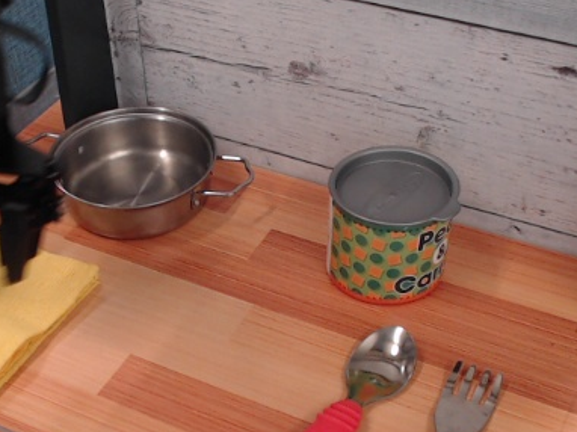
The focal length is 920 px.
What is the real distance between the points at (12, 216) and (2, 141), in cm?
3.5
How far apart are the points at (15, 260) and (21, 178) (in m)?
0.041
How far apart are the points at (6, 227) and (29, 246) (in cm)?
1.5
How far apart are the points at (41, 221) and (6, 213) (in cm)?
3.3
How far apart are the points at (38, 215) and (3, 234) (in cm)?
1.8
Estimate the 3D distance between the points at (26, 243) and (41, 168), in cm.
3.9
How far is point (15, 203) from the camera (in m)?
0.408
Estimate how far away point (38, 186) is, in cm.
41.6
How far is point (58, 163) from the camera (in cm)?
40.7
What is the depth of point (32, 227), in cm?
41.9
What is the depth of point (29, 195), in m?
0.412
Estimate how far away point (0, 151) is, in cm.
40.8
